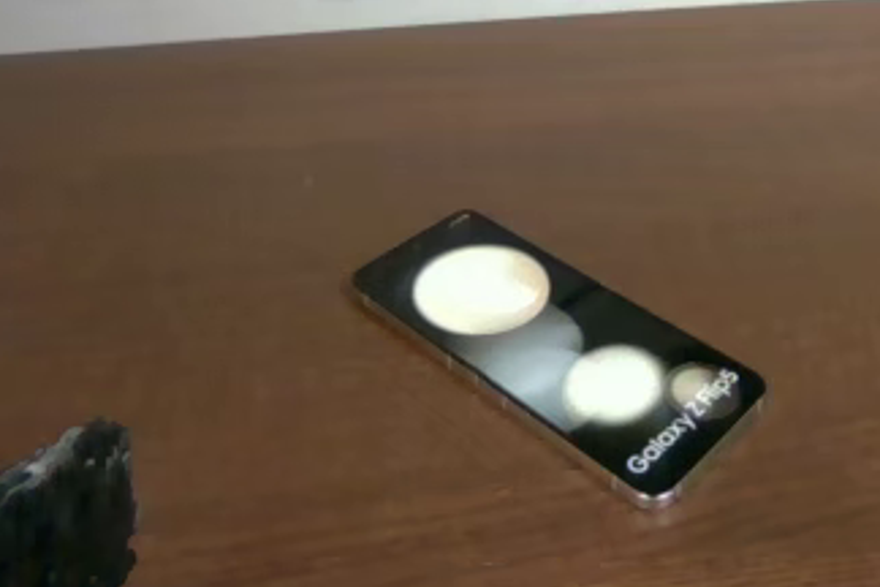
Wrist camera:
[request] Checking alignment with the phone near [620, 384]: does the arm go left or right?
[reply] Confirmed: right.
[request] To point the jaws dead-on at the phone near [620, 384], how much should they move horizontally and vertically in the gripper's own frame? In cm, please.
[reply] Move 2.3 centimeters to the right and 13.8 centimeters down.
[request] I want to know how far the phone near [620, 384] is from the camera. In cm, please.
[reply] It's roughly 32.3 centimeters from the lens.
